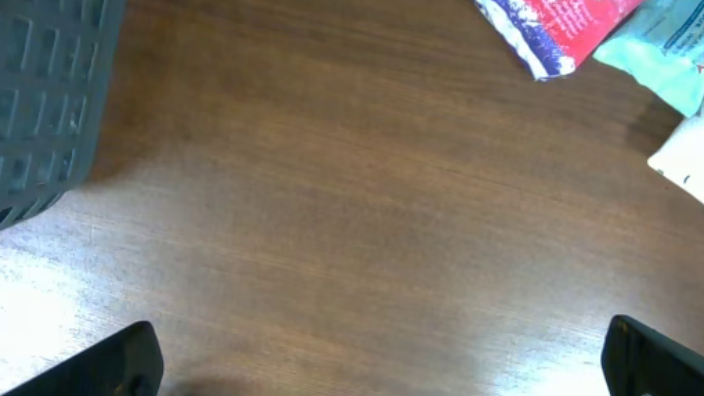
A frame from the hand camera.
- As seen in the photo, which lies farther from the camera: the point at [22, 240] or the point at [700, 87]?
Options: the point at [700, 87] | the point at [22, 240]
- the point at [22, 240]
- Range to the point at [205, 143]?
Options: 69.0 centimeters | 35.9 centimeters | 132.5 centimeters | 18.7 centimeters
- 35.9 centimeters
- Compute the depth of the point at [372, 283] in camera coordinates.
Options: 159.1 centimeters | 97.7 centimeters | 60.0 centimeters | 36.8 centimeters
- 36.8 centimeters
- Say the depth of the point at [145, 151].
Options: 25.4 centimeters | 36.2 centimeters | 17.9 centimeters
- 36.2 centimeters
